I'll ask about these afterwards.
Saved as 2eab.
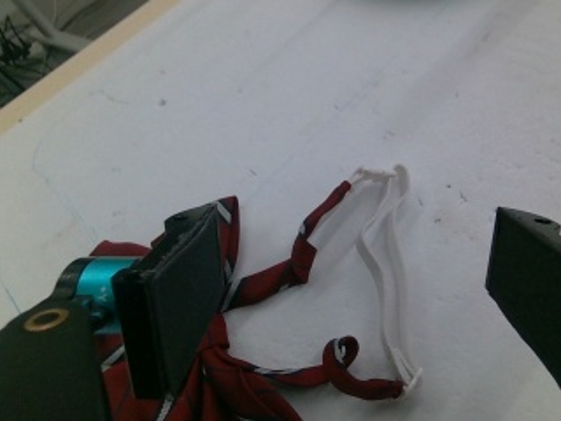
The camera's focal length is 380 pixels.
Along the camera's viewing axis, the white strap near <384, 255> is seventeen centimetres out.
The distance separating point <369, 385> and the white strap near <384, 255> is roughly six centimetres.
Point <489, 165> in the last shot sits eighteen centimetres from the camera.
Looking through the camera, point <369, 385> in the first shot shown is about fourteen centimetres away.
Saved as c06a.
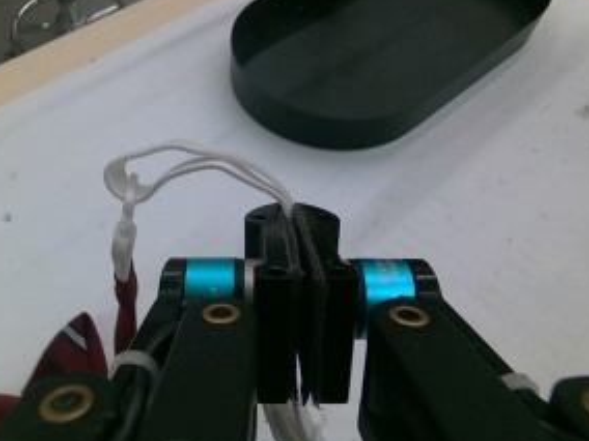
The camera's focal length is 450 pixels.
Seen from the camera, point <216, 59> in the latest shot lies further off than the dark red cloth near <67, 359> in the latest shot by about fourteen centimetres.
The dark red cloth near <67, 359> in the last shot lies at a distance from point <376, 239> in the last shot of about eighteen centimetres.
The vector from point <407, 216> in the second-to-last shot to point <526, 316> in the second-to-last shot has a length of ten centimetres.
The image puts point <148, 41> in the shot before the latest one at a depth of thirty-two centimetres.
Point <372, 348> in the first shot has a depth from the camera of sixteen centimetres.
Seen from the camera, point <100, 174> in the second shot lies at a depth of twenty-seven centimetres.
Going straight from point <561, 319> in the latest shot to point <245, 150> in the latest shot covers twenty-one centimetres.
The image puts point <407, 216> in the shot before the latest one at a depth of eighteen centimetres.
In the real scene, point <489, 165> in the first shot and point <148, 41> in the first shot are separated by twenty-eight centimetres, point to point.
